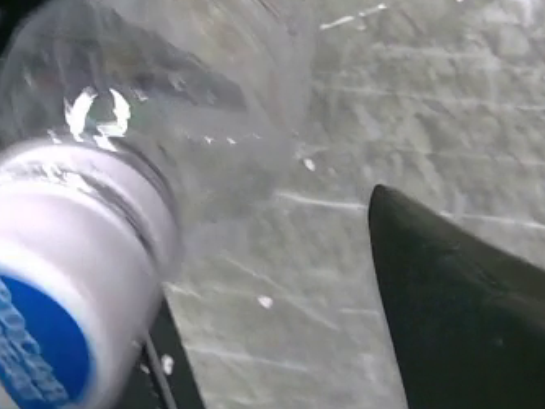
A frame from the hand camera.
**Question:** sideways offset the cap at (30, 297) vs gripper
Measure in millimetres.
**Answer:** Left by 16 millimetres.

